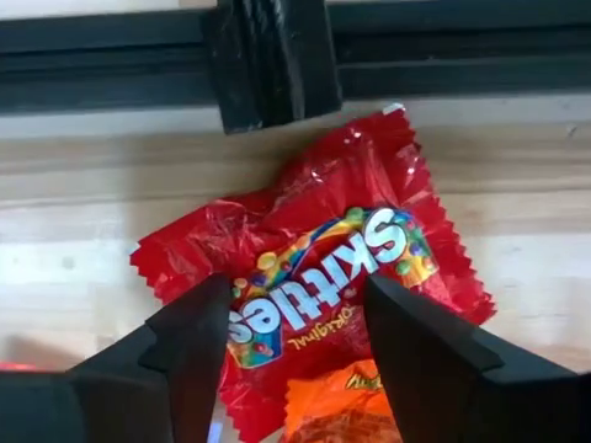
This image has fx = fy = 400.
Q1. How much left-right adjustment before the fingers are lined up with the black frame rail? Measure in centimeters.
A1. right by 0.2

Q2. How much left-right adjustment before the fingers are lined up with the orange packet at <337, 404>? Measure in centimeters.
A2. right by 0.8

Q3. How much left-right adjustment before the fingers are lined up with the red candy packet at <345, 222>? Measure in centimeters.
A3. right by 0.9

